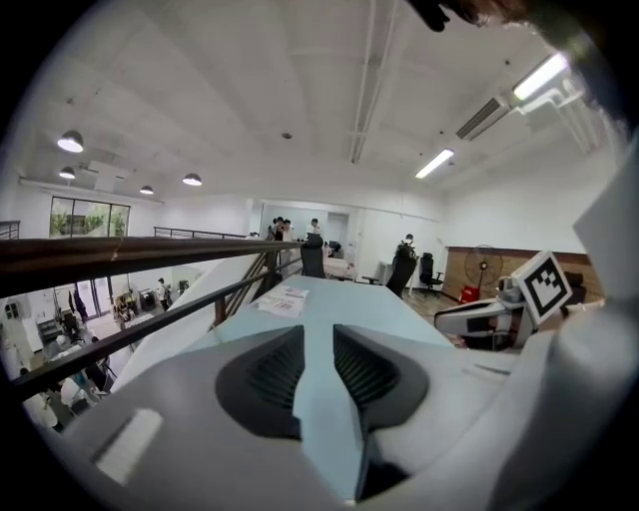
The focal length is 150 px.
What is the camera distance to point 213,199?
3.93 meters

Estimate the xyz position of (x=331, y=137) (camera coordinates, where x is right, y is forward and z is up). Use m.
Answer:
(0.251, 2.903, 2.612)

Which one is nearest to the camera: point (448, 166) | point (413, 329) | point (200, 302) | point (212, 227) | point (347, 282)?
point (200, 302)

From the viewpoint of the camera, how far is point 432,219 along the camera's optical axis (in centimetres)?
345.5

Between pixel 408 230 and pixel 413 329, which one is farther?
pixel 408 230

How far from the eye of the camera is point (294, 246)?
1.48 metres

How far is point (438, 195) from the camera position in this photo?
3390mm

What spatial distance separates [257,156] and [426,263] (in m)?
5.53

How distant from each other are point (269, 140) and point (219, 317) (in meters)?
4.18

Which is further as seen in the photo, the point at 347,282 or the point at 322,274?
the point at 322,274

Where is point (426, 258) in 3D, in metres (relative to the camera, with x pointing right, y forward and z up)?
(2.774, 3.447, -0.182)

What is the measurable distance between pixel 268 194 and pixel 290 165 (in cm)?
98.9

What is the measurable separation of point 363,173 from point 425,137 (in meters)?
1.73

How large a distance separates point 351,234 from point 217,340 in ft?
15.58

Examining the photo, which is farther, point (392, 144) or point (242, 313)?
point (392, 144)

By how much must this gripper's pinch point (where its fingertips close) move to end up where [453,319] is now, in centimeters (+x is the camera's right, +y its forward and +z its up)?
(17.1, 4.2, -3.8)

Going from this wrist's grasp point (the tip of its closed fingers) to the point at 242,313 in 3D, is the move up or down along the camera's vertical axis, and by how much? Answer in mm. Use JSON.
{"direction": "down", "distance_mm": 171}

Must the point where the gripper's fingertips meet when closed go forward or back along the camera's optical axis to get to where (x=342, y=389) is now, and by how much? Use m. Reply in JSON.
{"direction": "forward", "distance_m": 0.134}

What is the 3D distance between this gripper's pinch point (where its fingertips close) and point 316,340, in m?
0.37

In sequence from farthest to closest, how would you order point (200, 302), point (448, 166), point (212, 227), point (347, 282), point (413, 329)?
1. point (212, 227)
2. point (448, 166)
3. point (347, 282)
4. point (413, 329)
5. point (200, 302)

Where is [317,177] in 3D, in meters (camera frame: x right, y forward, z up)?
(-0.102, 3.665, 1.962)

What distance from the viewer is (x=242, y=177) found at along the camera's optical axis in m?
3.75

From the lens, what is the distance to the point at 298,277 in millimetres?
1129

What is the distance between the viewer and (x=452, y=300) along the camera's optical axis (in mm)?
2910

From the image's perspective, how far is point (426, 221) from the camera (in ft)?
11.48

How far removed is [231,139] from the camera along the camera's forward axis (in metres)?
2.91

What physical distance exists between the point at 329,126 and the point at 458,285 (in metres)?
4.64
